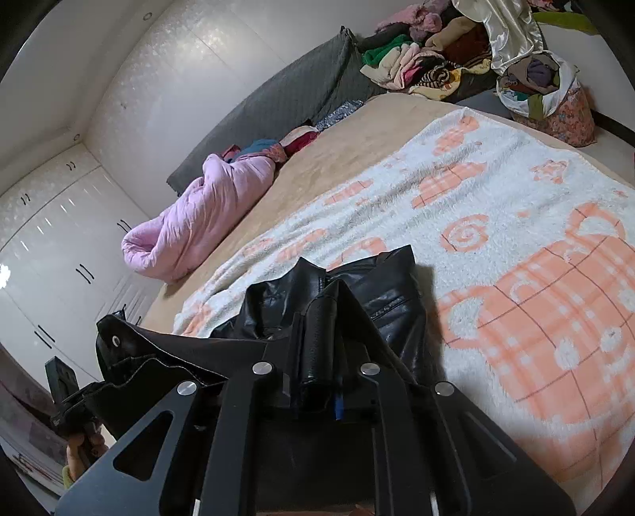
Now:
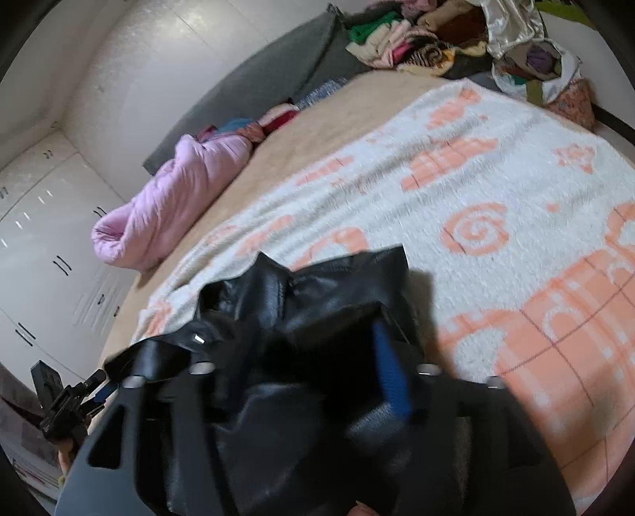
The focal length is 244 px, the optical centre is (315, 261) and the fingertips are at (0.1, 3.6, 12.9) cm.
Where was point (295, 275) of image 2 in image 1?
[330, 273]
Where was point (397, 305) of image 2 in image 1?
[407, 284]
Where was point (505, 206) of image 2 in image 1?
[487, 216]
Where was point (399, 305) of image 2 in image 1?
[409, 284]
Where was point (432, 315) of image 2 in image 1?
[433, 292]
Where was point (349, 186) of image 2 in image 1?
[371, 205]
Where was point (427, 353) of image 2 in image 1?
[429, 317]
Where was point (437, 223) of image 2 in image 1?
[437, 231]
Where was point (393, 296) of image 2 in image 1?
[405, 278]
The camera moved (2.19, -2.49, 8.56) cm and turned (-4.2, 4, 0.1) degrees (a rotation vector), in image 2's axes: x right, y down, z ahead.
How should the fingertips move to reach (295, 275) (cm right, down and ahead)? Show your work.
Match in image 1: (330, 273)
Lens distortion: small
Without the rotation = (330, 273) rotated by (4.2, -4, -0.1) degrees = (313, 255)
Disparity in y = 255 - 275 = -20 px
Pixels from centre = 255 - 261 = -6 px
Depth = (focal length * move down - pixels from centre * move ahead) / disparity = (244 * (-2.49) - (-6) * 8.56) / (-20) = (-607.56 - (-51.36)) / (-20) = -556.2 / (-20) = 27.8 cm
Right of the camera = (x - centre x) * depth / focal length = (295 - 315) * 27.8 / 244 = -2.3 cm
Down from the camera = (y - centre y) * depth / focal length = (275 - 261) * 27.8 / 244 = 1.6 cm
From the fingertips = (right, down, depth) - fingertips = (-2.3, 1.6, 27.8) - (0.1, 3.6, 12.9) = (-2.4, -2.0, 14.9) cm
Between the fingers? no
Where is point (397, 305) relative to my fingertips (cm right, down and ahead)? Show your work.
Match in image 1: (407, 284)
Lens distortion: small
Without the rotation = (407, 284) rotated by (4.2, -4, -0.1) degrees = (388, 266)
Disparity in y = 266 - 305 = -39 px
Pixels from centre = 266 - 261 = 5 px
Depth = (focal length * move down - pixels from centre * move ahead) / disparity = (244 * (-2.49) - 5 * 8.56) / (-39) = (-607.56 - 42.8) / (-39) = -650.36 / (-39) = 16.7 cm
Right of the camera ~ 5.9 cm
Down from the camera ~ 3.1 cm
From the fingertips = (right, down, depth) - fingertips = (5.9, 3.1, 16.7) - (0.1, 3.6, 12.9) = (5.8, -0.5, 3.8) cm
Between the fingers? no
